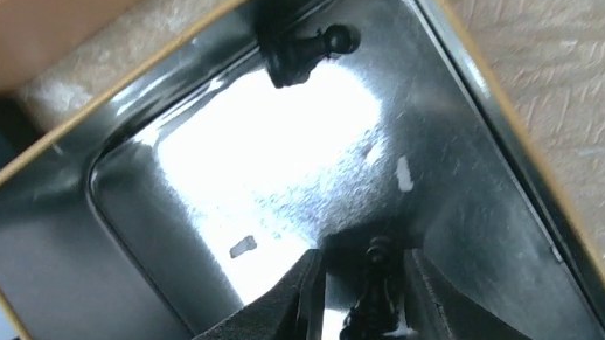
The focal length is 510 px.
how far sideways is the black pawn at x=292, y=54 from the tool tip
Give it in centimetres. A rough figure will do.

Left 2 centimetres

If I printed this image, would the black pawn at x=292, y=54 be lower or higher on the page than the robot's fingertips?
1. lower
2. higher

2

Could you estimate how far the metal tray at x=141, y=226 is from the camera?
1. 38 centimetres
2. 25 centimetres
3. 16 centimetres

3

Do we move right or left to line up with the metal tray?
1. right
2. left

2

